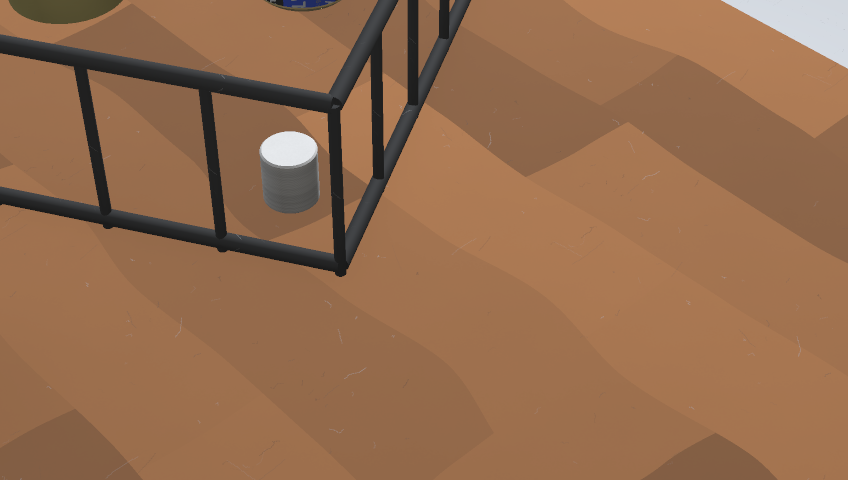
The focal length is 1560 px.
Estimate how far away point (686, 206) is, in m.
0.649
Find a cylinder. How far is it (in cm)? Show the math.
Position in the image: (290, 172)
Edges: (287, 132), (292, 213)
Apparent size = sqrt((292 - 287)**2 + (213 - 132)**2) = 81 px
Real size ~ 3.3 cm
Distance from the camera = focal length * real size / apparent size = 1560 * 3.3 / 81 = 63.6 cm
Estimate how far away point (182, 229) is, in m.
0.626
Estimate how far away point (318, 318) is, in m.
0.601
